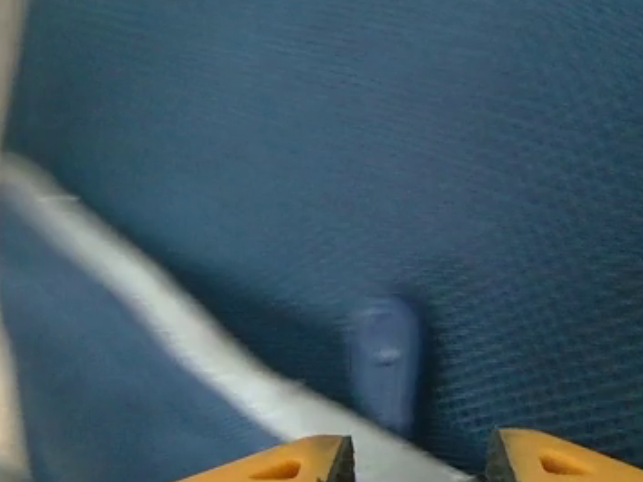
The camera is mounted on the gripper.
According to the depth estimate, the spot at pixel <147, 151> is 18 centimetres from the camera.
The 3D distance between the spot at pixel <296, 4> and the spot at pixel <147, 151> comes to 6 centimetres.
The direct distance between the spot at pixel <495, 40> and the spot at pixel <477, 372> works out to 5 centimetres.
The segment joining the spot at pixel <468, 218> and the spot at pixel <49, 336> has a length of 15 centimetres.
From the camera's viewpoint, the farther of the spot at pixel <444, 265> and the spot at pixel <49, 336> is the spot at pixel <49, 336>.
